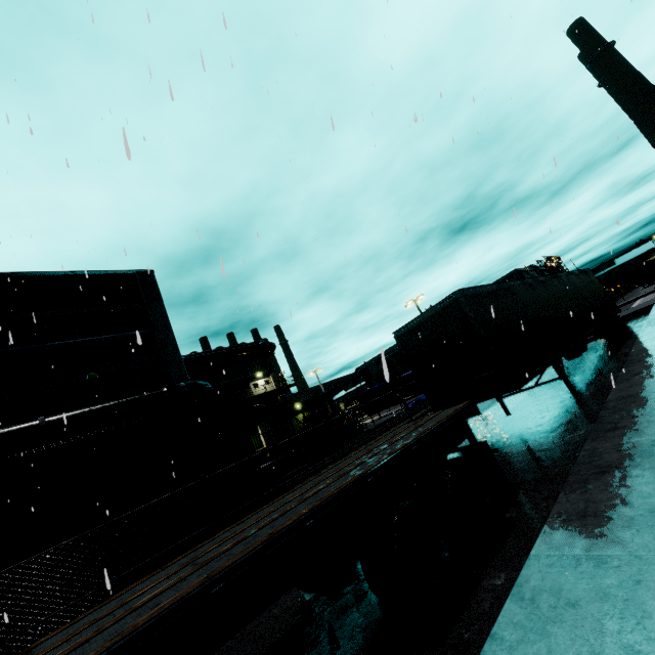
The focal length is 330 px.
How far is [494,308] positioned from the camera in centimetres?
927

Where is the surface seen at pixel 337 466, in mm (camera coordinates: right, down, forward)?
(177, 2522, 5957)

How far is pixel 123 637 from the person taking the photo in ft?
7.62

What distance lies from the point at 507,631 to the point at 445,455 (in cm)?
330

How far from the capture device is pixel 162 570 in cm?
402

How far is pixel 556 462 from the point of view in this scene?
6059 millimetres

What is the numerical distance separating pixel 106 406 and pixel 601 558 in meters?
17.2

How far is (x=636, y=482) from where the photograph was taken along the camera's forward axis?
346 cm

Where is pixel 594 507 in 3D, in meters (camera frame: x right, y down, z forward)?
(2.76, 1.86, 3.38)

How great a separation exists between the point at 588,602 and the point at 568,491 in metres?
1.85

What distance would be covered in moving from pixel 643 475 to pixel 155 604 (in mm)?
4992

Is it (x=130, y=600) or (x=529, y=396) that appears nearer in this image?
(x=130, y=600)

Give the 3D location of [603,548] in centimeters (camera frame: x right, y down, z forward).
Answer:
(234, 187, 278)

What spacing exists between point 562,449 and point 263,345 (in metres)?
36.1

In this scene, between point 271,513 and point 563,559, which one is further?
point 271,513

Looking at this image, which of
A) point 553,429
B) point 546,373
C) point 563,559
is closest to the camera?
point 563,559

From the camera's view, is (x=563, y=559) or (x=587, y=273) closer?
(x=563, y=559)

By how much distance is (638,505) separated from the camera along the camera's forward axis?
311 cm

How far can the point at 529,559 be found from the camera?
3064 mm

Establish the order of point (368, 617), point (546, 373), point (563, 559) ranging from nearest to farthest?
point (563, 559)
point (368, 617)
point (546, 373)

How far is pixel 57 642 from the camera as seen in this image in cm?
298

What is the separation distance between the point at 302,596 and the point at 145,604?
3.51 meters

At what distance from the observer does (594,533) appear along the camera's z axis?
3.00 meters
